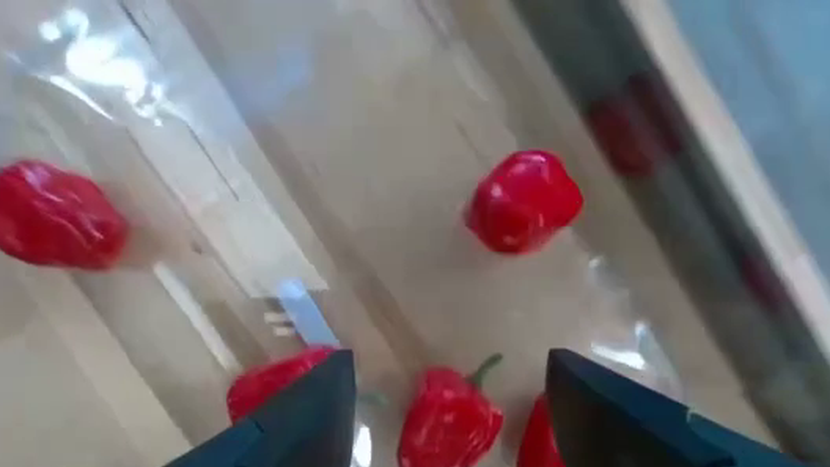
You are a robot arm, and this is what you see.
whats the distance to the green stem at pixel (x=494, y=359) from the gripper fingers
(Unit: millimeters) Around 63 mm.
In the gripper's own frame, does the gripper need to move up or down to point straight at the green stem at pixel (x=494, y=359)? Down.
